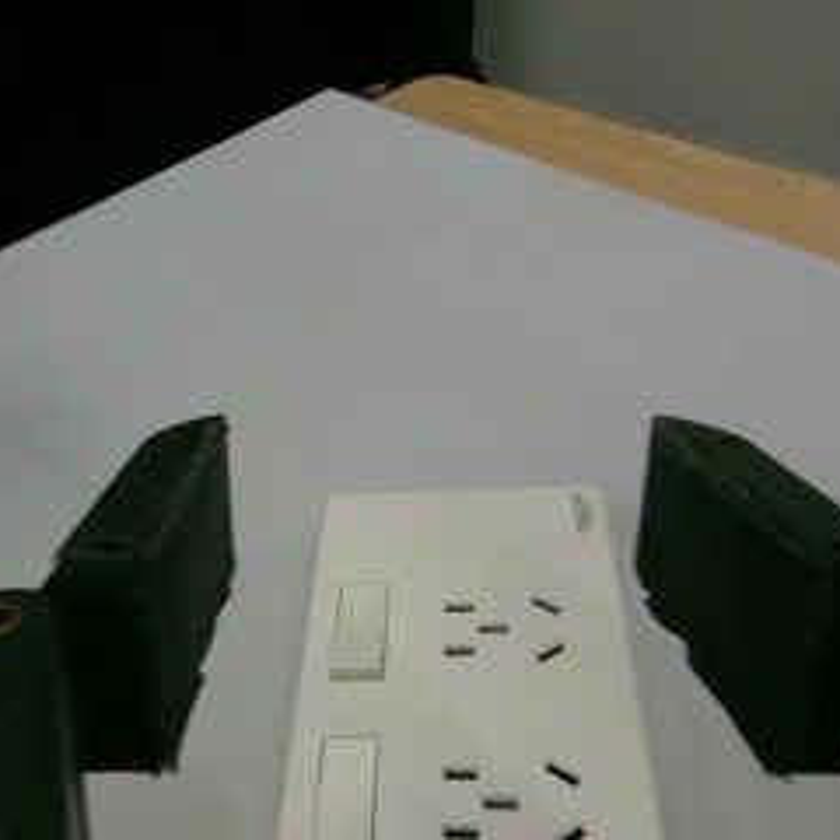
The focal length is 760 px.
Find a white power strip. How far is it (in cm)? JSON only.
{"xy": [467, 726], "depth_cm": 18.3}
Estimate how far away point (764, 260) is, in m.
0.331
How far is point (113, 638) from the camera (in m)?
0.069
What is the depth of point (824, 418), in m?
0.265
